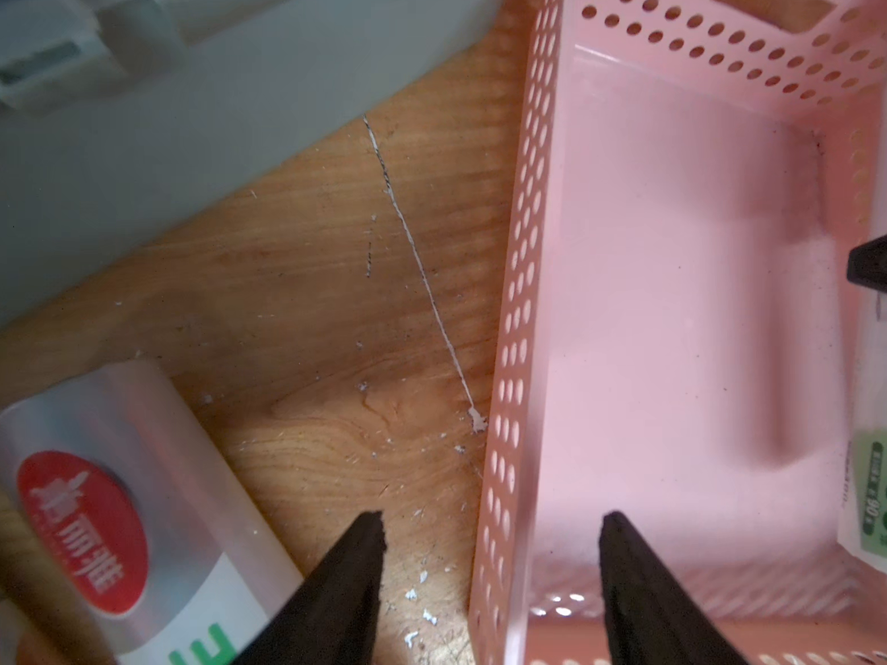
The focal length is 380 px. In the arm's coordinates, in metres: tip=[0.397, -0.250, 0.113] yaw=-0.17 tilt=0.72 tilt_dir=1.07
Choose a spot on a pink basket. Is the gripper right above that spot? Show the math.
Pink basket: pixel (690, 211)
Spot straight below the gripper: (433, 466)
Offset right in the image ≈ 0.153 m
Offset up in the image ≈ 0.134 m
Image right, in the arm's axes = (cos(yaw), sin(yaw)) = (cos(-0.17), sin(-0.17)) = (0.986, -0.169)
Image up, in the arm's axes = (-sin(yaw), cos(yaw)) = (0.169, 0.986)
Move = offset right × image right + offset up × image up = 0.153 × (0.986, -0.169) + 0.134 × (0.169, 0.986) = (0.174, 0.106) m
New position = tip + move = (0.397, -0.250) + (0.174, 0.106) = (0.571, -0.144) m
Length of the move = √(0.174² + 0.106²) = 0.204 m
Lined up (within 0.02 m)? 0.204 ≥ 0.02, so no
